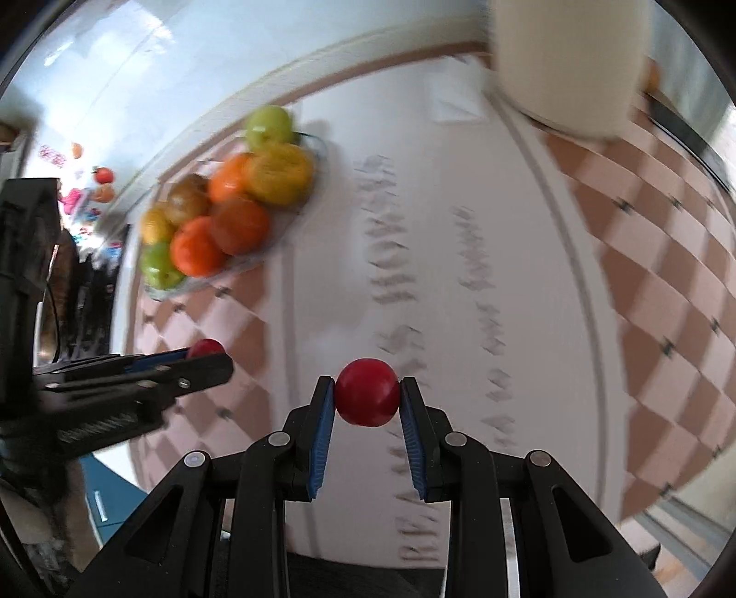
d(the white napkin seen at [456, 106], the spot at pixel [435, 278]) (m) ... 0.175
d(the spot at pixel [505, 105], the tablecloth seen at [460, 230]) (m) ... 0.164
d(the spot at pixel [551, 313], the spot at pixel [395, 294]) (m) ... 0.112
d(the spot at pixel [605, 356], the spot at pixel [169, 297]) (m) ... 0.415
depth of the white napkin seen at [456, 106] (m) ... 0.207
the spot at pixel [605, 356] compared to the spot at pixel [169, 297], nearer ... spot at pixel [605, 356]
viewer distance to the spot at pixel [395, 294] (m) ... 0.203
